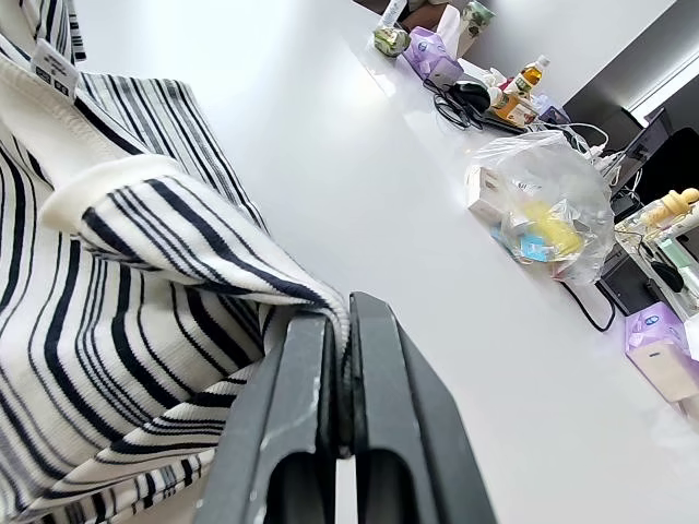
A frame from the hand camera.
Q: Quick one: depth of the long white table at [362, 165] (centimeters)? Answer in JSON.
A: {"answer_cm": 41.5}
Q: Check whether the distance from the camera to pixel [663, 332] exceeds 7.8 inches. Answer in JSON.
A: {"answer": true}
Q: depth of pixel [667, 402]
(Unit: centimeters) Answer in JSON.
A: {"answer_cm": 49.7}
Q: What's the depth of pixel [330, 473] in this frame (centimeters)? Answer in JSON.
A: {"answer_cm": 6.1}
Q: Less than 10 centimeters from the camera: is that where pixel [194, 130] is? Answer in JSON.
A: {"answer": false}
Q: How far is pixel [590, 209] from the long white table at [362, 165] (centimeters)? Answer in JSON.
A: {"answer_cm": 34.9}
